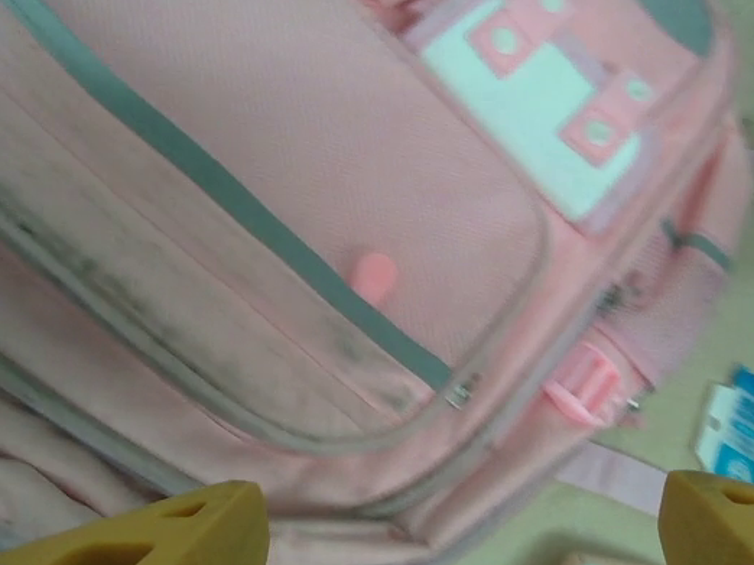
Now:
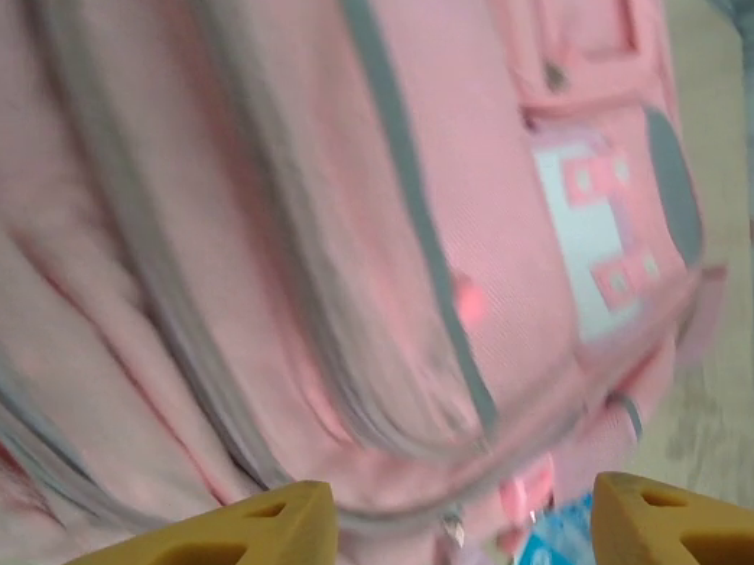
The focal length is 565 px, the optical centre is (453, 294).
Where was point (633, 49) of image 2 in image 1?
out of view
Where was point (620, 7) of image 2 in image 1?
out of view
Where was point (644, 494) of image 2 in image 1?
on the gripper
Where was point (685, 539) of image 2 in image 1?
on the gripper
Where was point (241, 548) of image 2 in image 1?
on the gripper
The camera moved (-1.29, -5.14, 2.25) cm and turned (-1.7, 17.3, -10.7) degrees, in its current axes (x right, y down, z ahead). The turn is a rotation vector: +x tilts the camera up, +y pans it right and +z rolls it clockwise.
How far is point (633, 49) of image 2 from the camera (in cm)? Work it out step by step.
Match in image 1: out of view, so can't triangulate
Depth by eye ≈ 34.8 cm
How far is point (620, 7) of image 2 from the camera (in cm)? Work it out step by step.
Match in image 1: out of view, so can't triangulate
Depth by eye ≈ 34.4 cm
